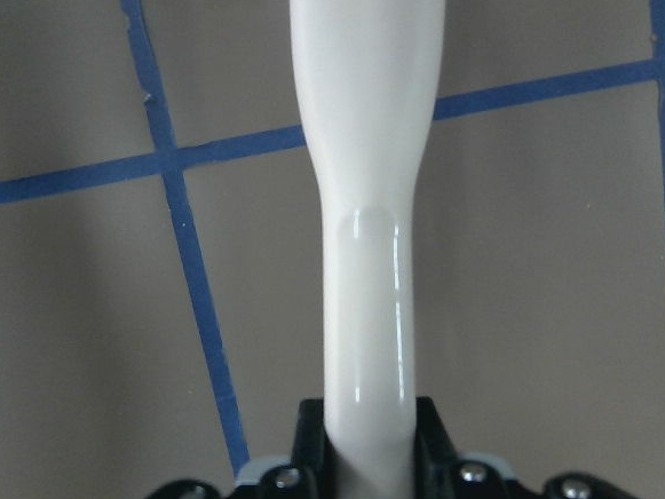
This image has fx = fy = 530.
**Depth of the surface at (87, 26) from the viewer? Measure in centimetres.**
It's 22.6 cm away.

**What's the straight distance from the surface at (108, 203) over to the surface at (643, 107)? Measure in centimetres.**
About 26.1 cm, straight-line.

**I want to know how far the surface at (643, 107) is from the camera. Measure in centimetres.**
About 25.8 cm.

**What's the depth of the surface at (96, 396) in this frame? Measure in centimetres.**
It's roughly 25.8 cm from the lens.

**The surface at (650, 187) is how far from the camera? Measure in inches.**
Maybe 10.5 in.

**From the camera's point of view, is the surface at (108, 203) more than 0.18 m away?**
yes

